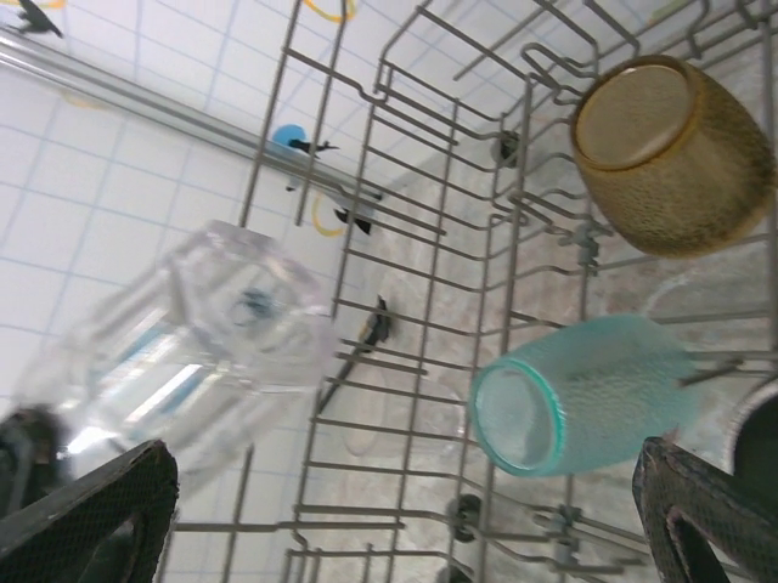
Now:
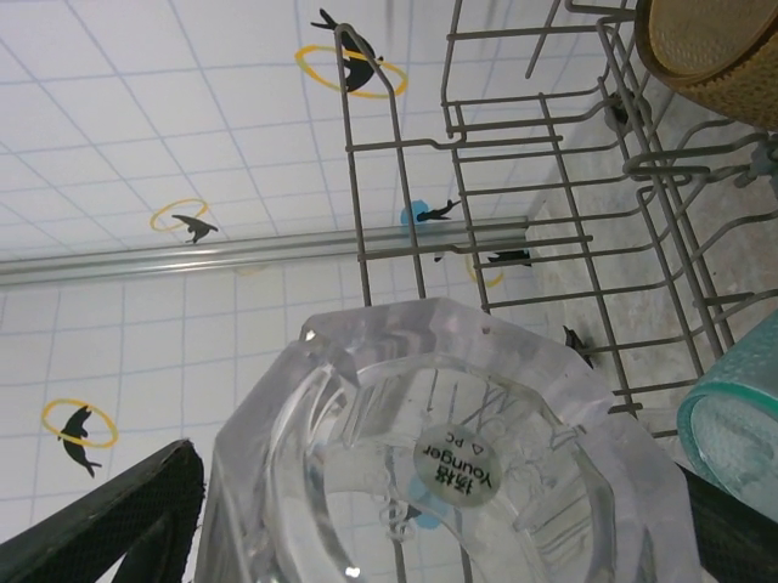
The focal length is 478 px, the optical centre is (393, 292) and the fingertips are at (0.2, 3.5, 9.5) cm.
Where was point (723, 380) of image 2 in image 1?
[517, 360]
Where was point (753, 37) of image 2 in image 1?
[638, 157]
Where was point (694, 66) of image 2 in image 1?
[597, 156]
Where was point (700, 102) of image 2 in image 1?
[586, 179]
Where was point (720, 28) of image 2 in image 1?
[621, 141]
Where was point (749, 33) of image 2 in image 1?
[635, 153]
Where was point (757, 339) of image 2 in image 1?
[542, 343]
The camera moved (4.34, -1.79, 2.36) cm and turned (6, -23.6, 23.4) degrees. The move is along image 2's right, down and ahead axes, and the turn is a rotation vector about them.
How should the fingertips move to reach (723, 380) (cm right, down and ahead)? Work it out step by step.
Same point in image 1: (517, 360)
Lens distortion: small
With the camera's turn undone = (517, 360) rotated by (-6, 23.6, -23.4) degrees = (803, 317)
Parallax in x = 803 - 723 = 80 px
Pixels from centre = 803 - 393 = 410 px
Depth = (focal length · move right - pixels from centre · move ahead) / parallax = (478 · 4.34 - 410 · 2.36) / 80 = (2074.52 - 967.6) / 80 = 1106.92 / 80 = 13.8 cm
Right of the camera ≈ 9.7 cm
Down from the camera ≈ 2.6 cm
From the fingertips = (right, down, depth) - fingertips = (9.7, 2.6, 13.8) - (0.2, 3.5, 9.5) = (9.5, -0.9, 4.3) cm
If I closed now, would that point be between the fingertips? no
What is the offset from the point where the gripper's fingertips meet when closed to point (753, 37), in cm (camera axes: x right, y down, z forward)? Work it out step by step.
Same point in image 1: (638, 157)
Lens distortion: small
With the camera's turn undone = (638, 157) rotated by (-6, 23.6, -23.4) degrees = (847, 15)
Parallax in x = 847 - 753 = 94 px
Pixels from centre = 847 - 393 = 454 px
Depth = (focal length · move right - pixels from centre · move ahead) / parallax = (478 · 4.34 - 454 · 2.36) / 94 = (2074.52 - 1071.44) / 94 = 1003.08 / 94 = 10.7 cm
Right of the camera = (x - centre x) · depth / focal length = (753 - 393) · 10.7 / 478 = 8.1 cm
Down from the camera = (y - centre y) · depth / focal length = (37 - 292) · 10.7 / 478 = -5.7 cm
From the fingertips = (right, down, depth) - fingertips = (8.1, -5.7, 10.7) - (0.2, 3.5, 9.5) = (7.9, -9.2, 1.2) cm
If I closed now, would that point be between the fingertips? no
